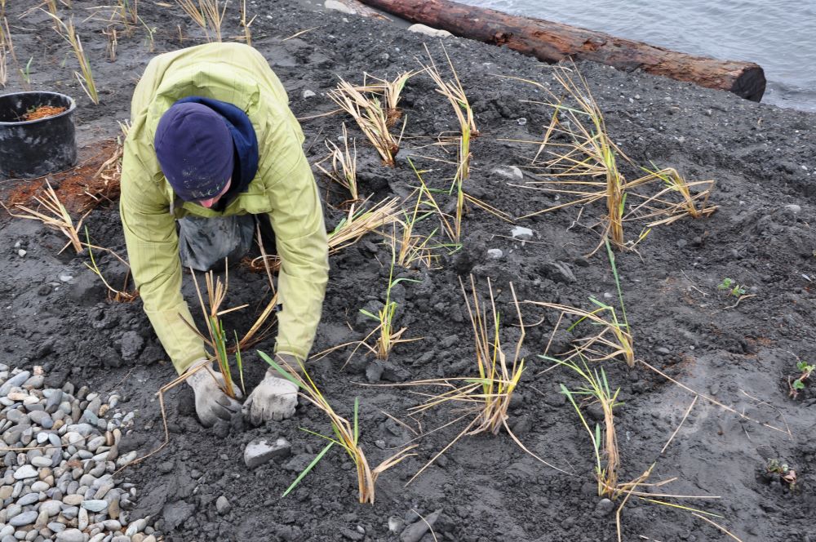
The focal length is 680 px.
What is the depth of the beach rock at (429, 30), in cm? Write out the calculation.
Endpoints: (409, 26), (451, 36)
Physical span ~ 36.7 cm
Apparent span = sqrt((451 - 409)**2 + (36 - 26)**2) = 43 px
Distance = focal length * physical span / apparent span = 680 * 36.7 / 43 = 580.4 cm
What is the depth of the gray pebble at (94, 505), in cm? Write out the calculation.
Endpoints: (80, 505), (107, 505)
Physical span ~ 8.4 cm
Apparent span = 107 - 80 = 27 px
Distance = focal length * physical span / apparent span = 680 * 8.4 / 27 = 211.6 cm
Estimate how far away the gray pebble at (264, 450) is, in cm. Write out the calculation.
Endpoints: (243, 459), (289, 442)
Physical span ~ 16.0 cm
Apparent span = sqrt((289 - 243)**2 + (459 - 442)**2) = 49 px
Distance = focal length * physical span / apparent span = 680 * 16.0 / 49 = 222.0 cm
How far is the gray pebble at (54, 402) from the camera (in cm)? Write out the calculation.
Endpoints: (60, 389), (48, 412)
Physical span ~ 9.5 cm
Apparent span = sqrt((60 - 48)**2 + (412 - 389)**2) = 26 px
Distance = focal length * physical span / apparent span = 680 * 9.5 / 26 = 248.5 cm
